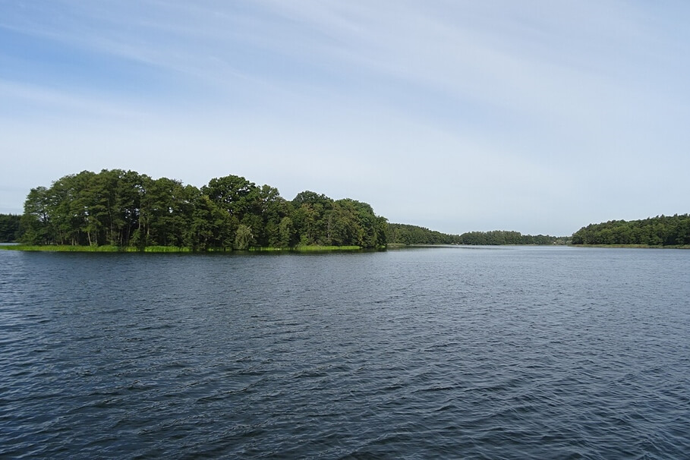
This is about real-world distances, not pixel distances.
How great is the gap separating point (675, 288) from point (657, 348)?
37.5m

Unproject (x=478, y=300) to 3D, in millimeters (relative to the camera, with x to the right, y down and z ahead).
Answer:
(13389, 7037, 40688)

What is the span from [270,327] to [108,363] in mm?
9872

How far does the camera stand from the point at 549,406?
50.6ft

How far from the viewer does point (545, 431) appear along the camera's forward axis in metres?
13.5

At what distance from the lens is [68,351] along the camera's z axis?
2064cm

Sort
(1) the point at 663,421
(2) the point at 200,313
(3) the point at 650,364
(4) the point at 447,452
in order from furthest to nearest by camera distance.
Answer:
(2) the point at 200,313 > (3) the point at 650,364 > (1) the point at 663,421 > (4) the point at 447,452

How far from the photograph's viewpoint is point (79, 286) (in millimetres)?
41906

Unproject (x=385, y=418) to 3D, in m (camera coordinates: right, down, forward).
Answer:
(1.42, 6.54, 14.07)

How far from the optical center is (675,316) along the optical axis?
33.7 meters

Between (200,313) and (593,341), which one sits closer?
(593,341)

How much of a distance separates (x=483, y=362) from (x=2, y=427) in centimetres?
1932

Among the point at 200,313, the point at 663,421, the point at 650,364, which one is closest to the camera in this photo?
the point at 663,421

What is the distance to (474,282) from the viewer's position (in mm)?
57094

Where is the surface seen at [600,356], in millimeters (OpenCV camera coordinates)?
(13781, 6829, 21938)

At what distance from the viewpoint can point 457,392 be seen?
16.6 m

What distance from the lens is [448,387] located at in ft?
56.0

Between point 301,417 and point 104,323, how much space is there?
18989 mm

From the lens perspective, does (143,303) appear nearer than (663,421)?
No

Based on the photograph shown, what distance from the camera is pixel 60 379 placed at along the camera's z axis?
1688 cm

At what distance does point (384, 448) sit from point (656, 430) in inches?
372

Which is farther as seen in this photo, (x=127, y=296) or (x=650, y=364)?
(x=127, y=296)

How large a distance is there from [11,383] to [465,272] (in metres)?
68.9
